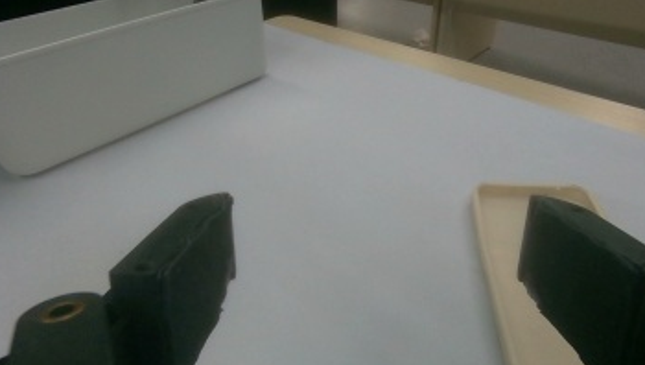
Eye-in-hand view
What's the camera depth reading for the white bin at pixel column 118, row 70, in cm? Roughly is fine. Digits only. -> 34
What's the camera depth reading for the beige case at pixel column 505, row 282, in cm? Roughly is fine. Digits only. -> 22
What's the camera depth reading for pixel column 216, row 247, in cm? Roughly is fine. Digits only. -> 8
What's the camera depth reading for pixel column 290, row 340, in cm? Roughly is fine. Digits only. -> 21
